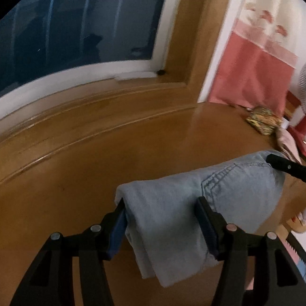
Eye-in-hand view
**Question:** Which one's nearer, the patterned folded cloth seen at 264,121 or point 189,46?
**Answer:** point 189,46

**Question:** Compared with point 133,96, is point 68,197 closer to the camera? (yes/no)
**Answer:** Yes.

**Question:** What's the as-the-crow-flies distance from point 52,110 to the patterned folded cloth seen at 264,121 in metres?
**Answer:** 0.696

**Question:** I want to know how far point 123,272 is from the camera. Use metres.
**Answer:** 0.139

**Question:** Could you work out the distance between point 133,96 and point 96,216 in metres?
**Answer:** 0.250

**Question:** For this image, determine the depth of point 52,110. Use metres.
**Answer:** 0.204

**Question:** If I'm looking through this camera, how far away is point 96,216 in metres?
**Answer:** 0.187

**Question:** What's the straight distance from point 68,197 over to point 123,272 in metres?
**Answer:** 0.141

